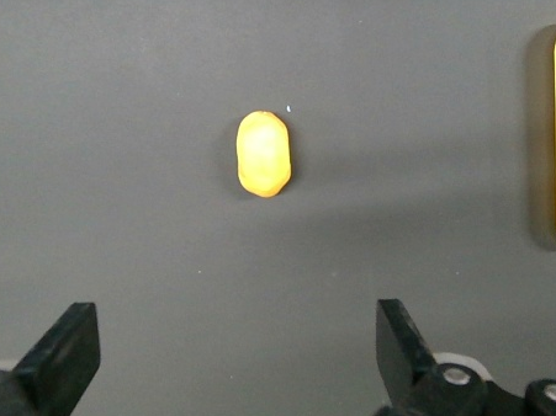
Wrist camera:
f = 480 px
For the fingertips to meet the potato, what sideways, vertical and forward/back shift is required in meters?
I'd say 0.005 metres to the right, 0.031 metres up and 0.322 metres forward.

